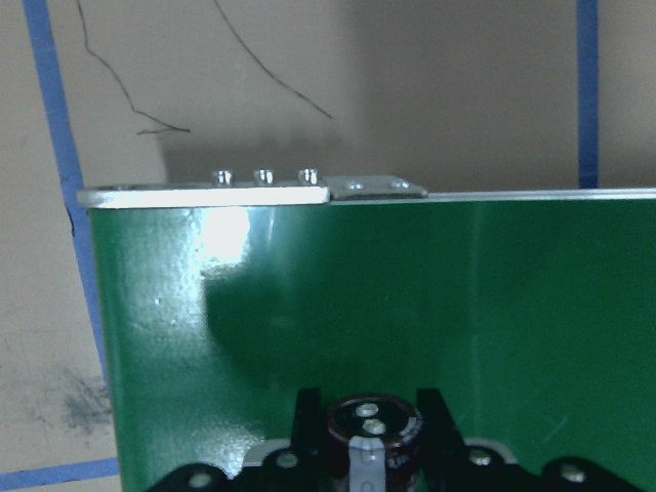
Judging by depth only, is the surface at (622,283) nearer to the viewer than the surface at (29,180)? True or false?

true

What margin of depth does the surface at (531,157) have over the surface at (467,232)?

approx. 6.4 centimeters

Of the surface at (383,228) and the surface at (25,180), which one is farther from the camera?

the surface at (25,180)

